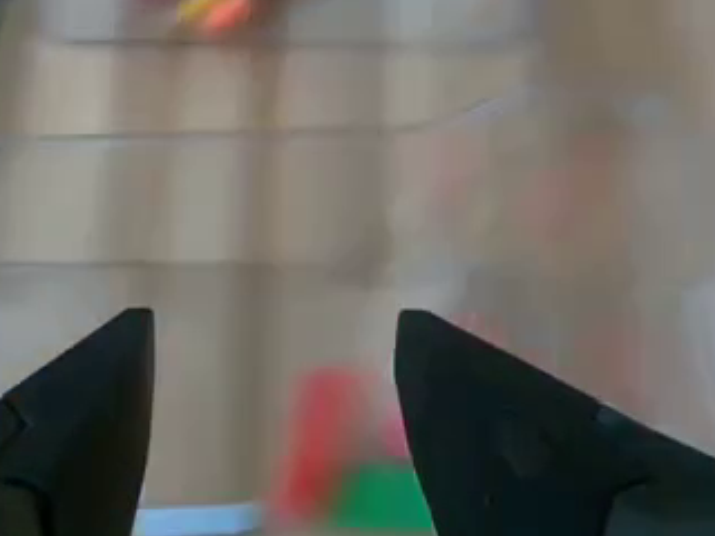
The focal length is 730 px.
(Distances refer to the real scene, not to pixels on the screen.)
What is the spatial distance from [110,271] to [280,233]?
66mm

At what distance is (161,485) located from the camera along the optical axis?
0.24 m

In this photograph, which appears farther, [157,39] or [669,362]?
[157,39]

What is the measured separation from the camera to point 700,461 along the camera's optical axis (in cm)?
7.2

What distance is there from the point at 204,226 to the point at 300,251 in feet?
0.12

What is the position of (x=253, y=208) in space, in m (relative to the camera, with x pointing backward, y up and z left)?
(-0.273, 0.023, 0.040)

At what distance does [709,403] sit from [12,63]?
294 mm

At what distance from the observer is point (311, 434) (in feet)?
0.82

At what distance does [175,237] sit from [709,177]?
196 millimetres

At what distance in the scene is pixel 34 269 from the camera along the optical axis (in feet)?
0.86

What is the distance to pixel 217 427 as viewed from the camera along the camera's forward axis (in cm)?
24.9

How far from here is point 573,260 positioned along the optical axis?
0.28 m

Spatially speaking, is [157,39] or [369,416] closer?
[369,416]

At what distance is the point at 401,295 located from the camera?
0.27 m

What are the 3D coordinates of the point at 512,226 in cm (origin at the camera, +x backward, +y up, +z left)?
(-27.7, 1.5, -5.4)

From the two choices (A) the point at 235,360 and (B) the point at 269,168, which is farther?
(B) the point at 269,168

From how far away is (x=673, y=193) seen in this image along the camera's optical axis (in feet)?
0.93

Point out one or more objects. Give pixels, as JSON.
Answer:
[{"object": "pink eraser", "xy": [394, 438]}]
